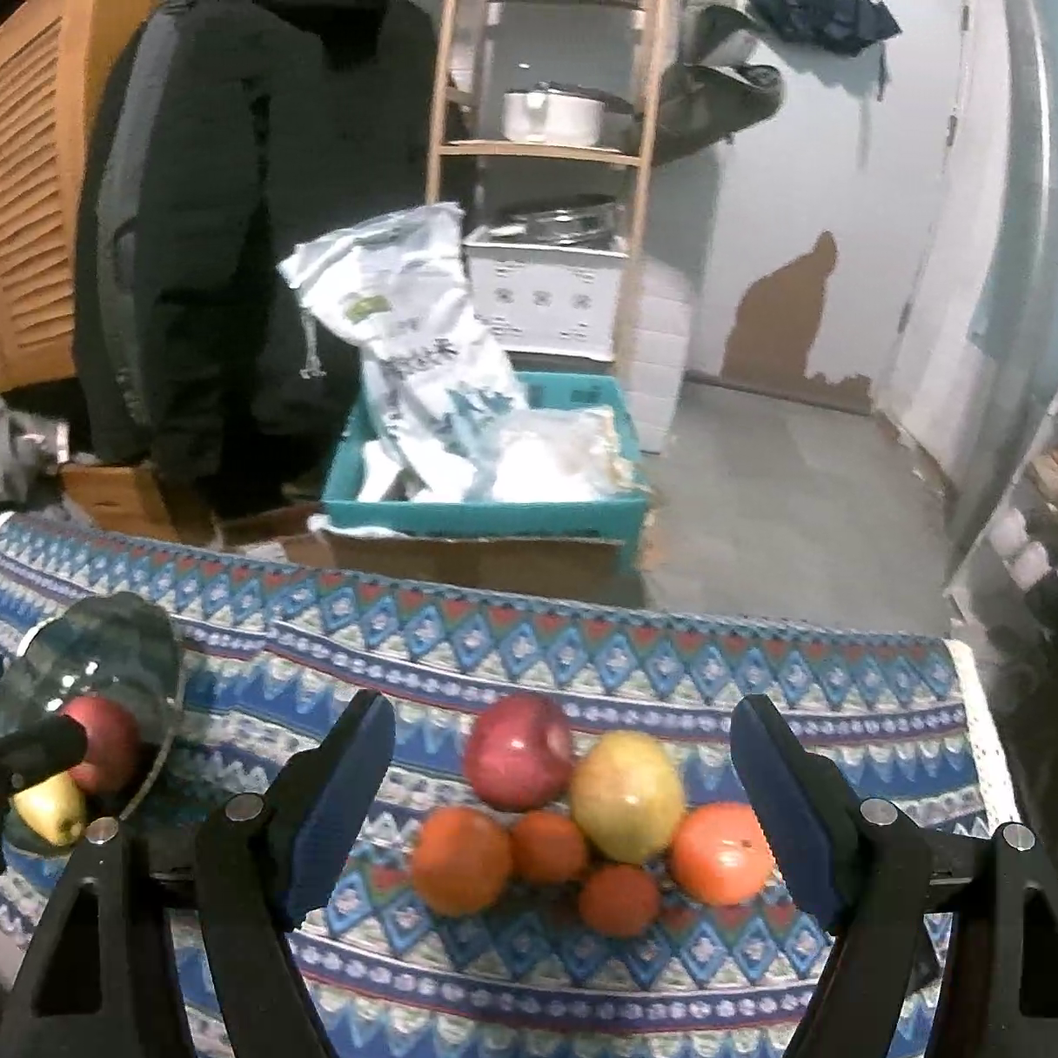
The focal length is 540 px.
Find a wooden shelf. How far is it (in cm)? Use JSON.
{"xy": [537, 150], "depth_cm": 57.4}
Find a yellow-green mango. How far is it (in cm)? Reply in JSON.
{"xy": [626, 794], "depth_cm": 28.3}
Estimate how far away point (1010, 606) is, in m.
0.822
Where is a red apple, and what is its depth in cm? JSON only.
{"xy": [518, 751], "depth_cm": 29.1}
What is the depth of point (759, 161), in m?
1.104
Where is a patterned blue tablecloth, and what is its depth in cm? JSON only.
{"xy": [672, 662], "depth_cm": 39.7}
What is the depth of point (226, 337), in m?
0.539
